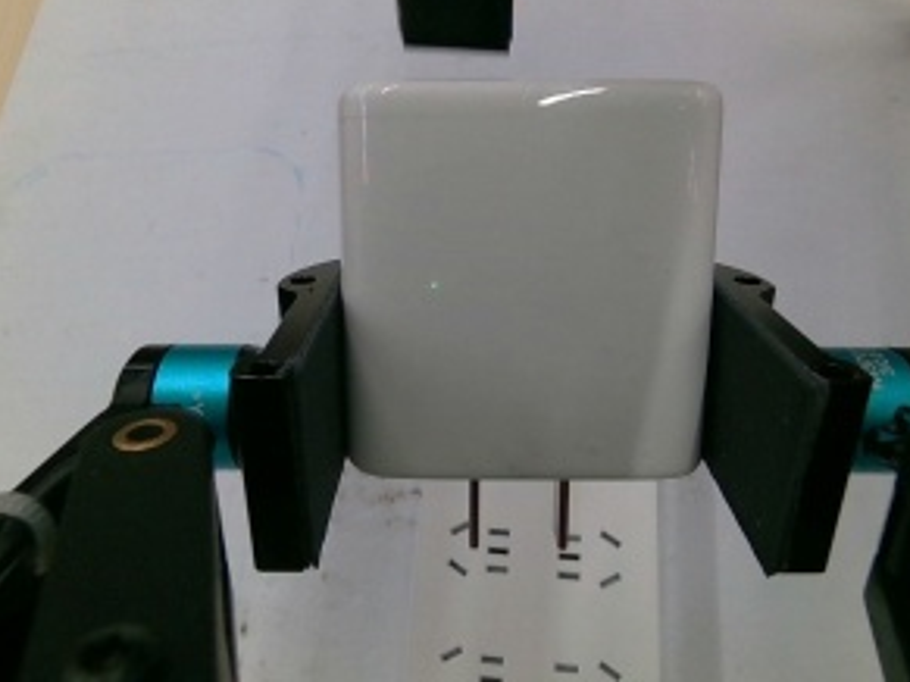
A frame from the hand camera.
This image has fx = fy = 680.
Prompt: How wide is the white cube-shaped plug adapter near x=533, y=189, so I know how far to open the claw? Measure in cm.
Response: 4.7 cm

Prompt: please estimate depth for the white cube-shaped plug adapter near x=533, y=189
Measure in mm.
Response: 81 mm

